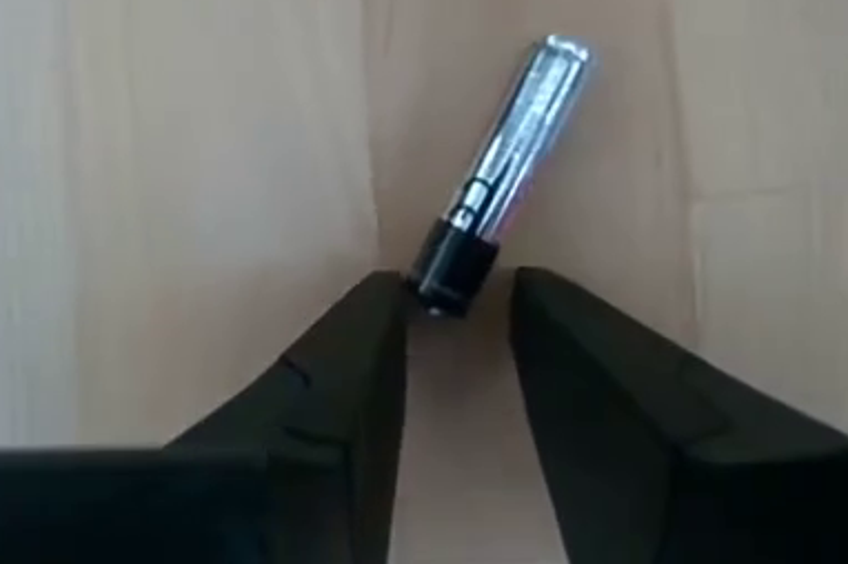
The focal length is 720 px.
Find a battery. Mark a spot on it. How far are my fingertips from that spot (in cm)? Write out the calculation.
Where the fingertips would meet: at (462, 306), depth ≈ 10.9 cm
Battery: at (456, 256), depth ≈ 9.7 cm
Ahead = object depth − fingertip depth = 9.7 − 10.9 = -1.2 cm
Right of the fingertips ≈ -0.2 cm
Down from the fingertips ≈ -0.9 cm
Distance = √(ahead² + right² + down²) = √((-1.2)² + (-0.2)² + (-0.9)²) = 1.5 cm
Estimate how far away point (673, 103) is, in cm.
9.8
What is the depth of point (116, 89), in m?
0.101
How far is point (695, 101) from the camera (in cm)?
9.9
